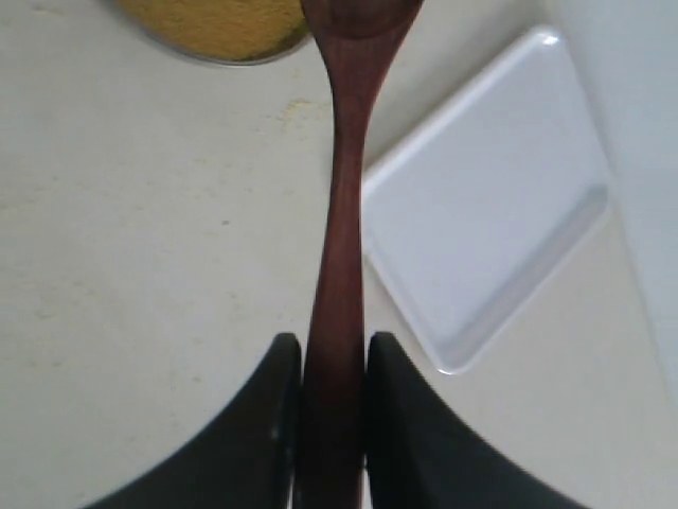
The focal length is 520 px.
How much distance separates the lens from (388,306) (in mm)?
407

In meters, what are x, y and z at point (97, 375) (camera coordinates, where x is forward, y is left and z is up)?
(0.305, 0.138, -0.083)

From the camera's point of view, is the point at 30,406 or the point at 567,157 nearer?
the point at 30,406

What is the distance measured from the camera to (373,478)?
0.099 metres

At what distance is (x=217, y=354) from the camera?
34.1cm

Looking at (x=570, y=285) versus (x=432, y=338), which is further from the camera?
(x=570, y=285)

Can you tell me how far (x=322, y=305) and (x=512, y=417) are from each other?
0.467 m

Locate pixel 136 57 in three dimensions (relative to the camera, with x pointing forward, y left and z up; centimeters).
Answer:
(28.7, 10.9, 9.5)

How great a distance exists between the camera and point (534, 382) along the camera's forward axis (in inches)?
20.29

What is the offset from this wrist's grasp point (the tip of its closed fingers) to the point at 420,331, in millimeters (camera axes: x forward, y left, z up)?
(297, -67, -47)

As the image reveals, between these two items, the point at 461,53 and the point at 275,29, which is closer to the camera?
the point at 275,29

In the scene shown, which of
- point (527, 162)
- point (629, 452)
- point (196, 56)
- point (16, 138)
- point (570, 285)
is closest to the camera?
point (196, 56)

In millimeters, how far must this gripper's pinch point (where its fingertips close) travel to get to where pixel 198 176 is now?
222

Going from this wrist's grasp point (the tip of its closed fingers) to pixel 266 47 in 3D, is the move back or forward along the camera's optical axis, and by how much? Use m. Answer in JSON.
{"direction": "forward", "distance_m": 0.158}

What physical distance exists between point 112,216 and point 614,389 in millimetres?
561

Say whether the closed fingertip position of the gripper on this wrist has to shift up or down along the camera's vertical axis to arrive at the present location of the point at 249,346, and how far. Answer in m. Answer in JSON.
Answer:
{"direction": "down", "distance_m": 0.045}

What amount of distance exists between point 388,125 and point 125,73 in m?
0.179

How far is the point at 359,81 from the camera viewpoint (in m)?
0.117

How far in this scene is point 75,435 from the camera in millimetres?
305

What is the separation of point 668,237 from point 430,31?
32.0 centimetres

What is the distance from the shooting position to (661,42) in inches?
15.94

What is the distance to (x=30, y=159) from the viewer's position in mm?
270

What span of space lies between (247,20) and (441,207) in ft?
0.701

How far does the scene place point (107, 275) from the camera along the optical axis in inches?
11.75

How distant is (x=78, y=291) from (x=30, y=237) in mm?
38

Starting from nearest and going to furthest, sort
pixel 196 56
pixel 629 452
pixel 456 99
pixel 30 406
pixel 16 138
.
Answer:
1. pixel 196 56
2. pixel 16 138
3. pixel 30 406
4. pixel 456 99
5. pixel 629 452

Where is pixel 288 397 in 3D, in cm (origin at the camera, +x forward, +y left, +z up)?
(8.8, 0.8, -2.8)
